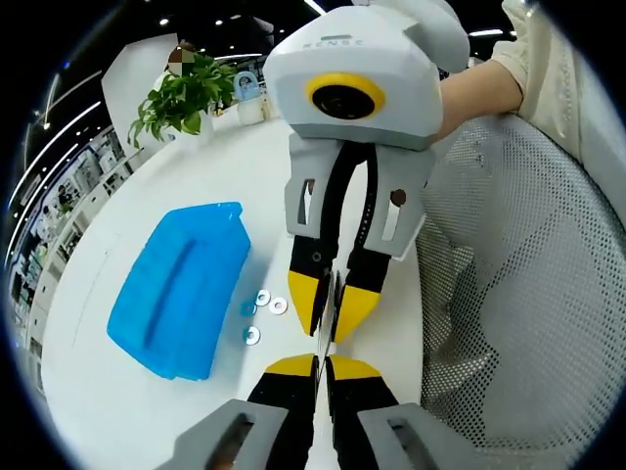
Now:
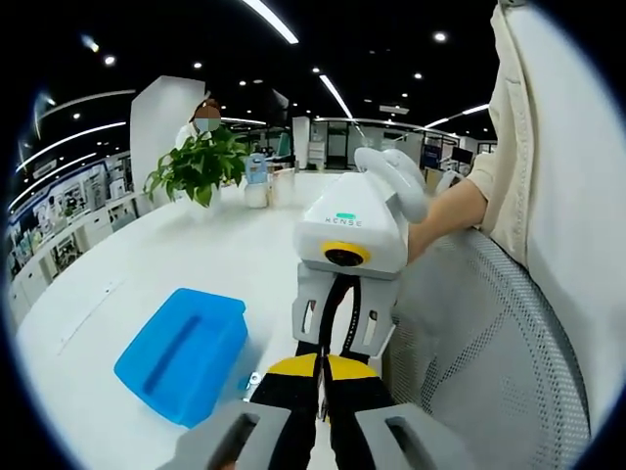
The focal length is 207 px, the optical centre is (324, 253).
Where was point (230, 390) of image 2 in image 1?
[233, 317]
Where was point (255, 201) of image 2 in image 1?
[251, 117]
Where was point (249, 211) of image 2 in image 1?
[245, 128]
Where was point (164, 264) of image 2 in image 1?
[159, 202]
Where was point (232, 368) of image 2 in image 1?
[234, 291]
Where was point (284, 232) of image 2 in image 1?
[285, 138]
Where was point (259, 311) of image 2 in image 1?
[261, 218]
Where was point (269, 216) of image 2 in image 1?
[267, 127]
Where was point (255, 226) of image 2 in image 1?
[253, 139]
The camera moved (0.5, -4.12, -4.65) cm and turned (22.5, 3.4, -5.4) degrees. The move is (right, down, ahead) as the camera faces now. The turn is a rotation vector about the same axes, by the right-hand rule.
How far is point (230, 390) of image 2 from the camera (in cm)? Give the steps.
In image 1: (233, 317)
Lens distortion: too large to triangulate
Depth: about 17.5 cm
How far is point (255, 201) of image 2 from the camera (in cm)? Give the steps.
In image 1: (251, 117)
Lens distortion: too large to triangulate
Depth: about 71.6 cm
